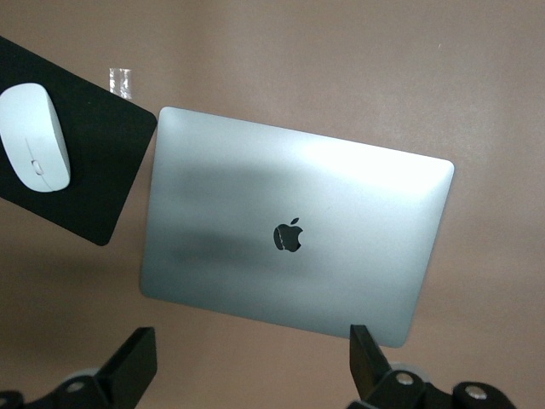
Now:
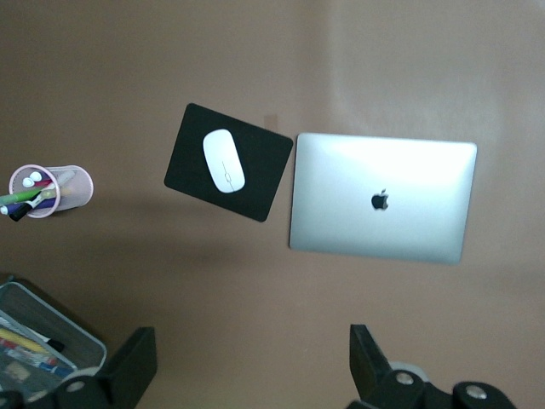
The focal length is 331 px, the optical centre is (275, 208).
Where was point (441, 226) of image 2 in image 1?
[383, 286]
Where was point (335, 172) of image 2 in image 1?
[220, 180]
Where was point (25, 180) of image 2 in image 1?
out of view
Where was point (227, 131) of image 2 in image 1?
[42, 89]
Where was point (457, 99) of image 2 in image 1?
[433, 80]
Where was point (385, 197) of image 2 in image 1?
[297, 230]
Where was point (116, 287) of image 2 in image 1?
out of view
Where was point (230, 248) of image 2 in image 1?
[49, 282]
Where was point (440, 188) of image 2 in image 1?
[388, 226]
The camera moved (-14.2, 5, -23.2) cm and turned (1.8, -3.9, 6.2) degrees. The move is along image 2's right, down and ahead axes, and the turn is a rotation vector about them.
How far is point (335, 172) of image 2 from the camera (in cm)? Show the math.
Same point in image 1: (220, 180)
Lens distortion: small
Without the rotation = (220, 180) rotated by (-1.8, 3.9, -6.2) degrees = (241, 195)
Shift in x = 241 - 335 = -94 px
Pixels from centre = 241 - 275 = -34 px
Depth = (focal length * move right - pixels from centre * move ahead) / shift = (331 * (-14.2) - (-34) * (-23.2)) / (-94) = (-4700.2 - 788.8) / (-94) = -5489 / (-94) = 58.4 cm
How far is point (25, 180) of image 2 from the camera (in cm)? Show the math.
Same point in image 1: out of view, so can't triangulate
Depth ~ 51.7 cm
